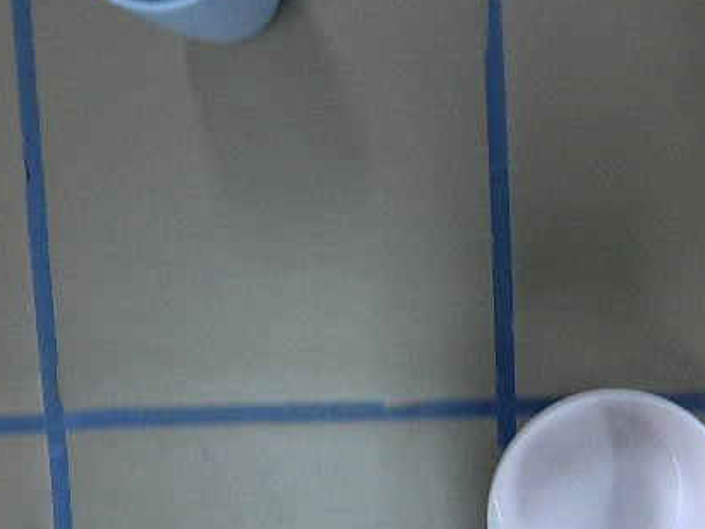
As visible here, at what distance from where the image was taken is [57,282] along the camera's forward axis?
435 millimetres

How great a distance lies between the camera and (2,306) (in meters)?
0.440

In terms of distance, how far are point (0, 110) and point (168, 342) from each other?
0.473ft

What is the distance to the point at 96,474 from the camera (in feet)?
1.445

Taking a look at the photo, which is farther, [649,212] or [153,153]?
[153,153]

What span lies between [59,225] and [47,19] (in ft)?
0.336

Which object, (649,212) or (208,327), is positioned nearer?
(649,212)

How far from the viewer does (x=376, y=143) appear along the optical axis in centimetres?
40.8

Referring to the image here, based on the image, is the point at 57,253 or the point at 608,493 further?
the point at 57,253

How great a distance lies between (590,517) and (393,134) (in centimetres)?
22.1

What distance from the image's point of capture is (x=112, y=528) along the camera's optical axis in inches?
17.38

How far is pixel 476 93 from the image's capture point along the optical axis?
39.9 centimetres

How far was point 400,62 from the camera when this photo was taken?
1.322ft

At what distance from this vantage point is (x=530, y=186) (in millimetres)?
398

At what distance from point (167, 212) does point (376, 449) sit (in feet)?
0.535

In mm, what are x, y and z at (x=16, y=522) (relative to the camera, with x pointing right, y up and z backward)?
(-182, -141, -448)

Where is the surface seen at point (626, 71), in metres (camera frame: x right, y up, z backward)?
(0.134, 0.095, -0.388)

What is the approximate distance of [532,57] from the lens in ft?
1.291

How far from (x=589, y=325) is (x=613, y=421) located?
50 millimetres

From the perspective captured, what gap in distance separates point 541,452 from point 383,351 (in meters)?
0.096

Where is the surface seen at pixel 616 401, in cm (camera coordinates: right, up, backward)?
(12.5, -6.5, -36.9)
